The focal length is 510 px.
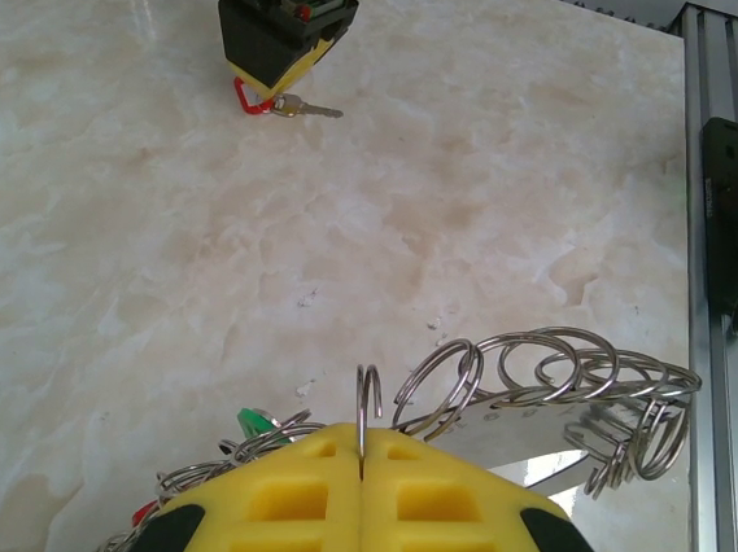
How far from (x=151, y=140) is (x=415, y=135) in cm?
18.6

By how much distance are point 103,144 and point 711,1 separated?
621mm

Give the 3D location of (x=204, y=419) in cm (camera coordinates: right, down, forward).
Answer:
(-7.9, 6.8, 24.2)

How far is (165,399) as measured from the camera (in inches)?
9.63

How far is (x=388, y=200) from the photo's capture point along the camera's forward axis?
0.336 metres

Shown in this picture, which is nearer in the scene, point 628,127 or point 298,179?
point 298,179

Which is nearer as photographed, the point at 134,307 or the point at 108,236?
the point at 134,307

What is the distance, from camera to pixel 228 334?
0.879 feet

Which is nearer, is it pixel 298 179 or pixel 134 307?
pixel 134 307

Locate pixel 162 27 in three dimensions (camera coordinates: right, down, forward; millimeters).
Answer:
(-171, -205, 412)

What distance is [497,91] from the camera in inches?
16.54

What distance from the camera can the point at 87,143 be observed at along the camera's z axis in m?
0.330

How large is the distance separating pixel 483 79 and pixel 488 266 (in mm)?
196

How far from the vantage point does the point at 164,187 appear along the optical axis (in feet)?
1.042

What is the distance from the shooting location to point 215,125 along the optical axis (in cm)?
35.5

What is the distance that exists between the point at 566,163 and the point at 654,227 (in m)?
0.076

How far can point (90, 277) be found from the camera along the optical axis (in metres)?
0.275
